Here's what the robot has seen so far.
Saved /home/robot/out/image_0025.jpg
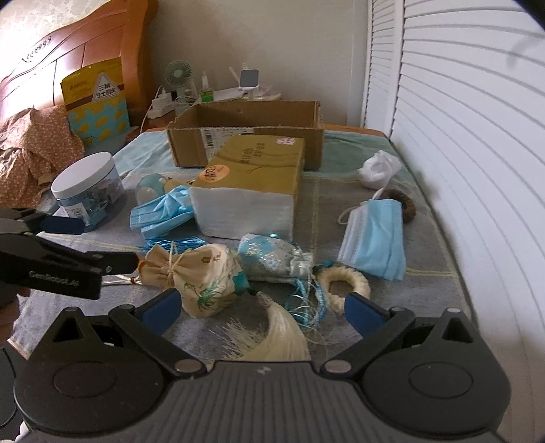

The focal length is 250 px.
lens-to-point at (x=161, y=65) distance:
87.8 cm
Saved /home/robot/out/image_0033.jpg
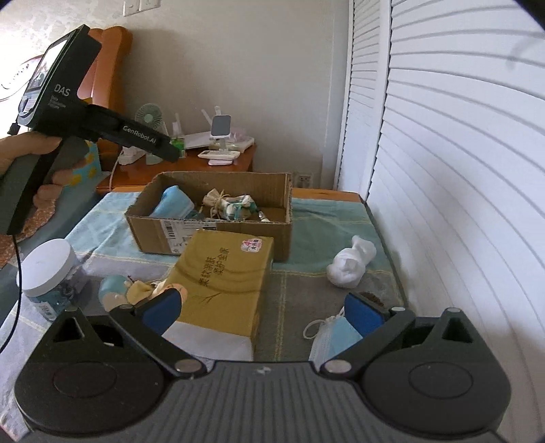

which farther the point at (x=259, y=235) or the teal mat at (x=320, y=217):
the teal mat at (x=320, y=217)
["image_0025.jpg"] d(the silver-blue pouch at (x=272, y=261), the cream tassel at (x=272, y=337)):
6.0 cm
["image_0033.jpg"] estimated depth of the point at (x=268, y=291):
30.0 cm
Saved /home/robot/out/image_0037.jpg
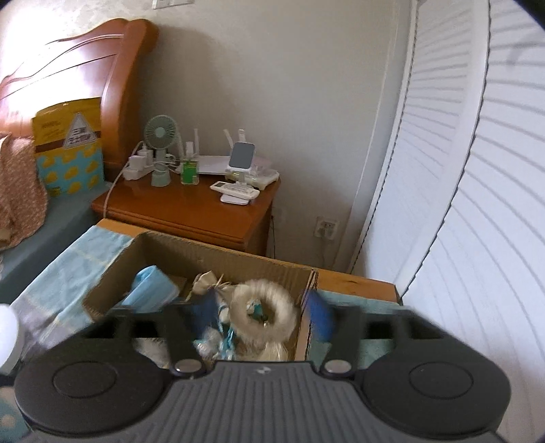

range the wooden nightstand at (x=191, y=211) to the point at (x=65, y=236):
37.9 cm
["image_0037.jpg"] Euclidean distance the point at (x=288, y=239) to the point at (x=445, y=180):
75.8 cm
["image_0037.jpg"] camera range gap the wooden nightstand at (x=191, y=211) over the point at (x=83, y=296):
32.4 cm
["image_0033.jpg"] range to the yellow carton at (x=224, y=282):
23.1 cm
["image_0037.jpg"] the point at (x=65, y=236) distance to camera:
54.7 cm
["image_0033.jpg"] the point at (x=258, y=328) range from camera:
24.8 cm
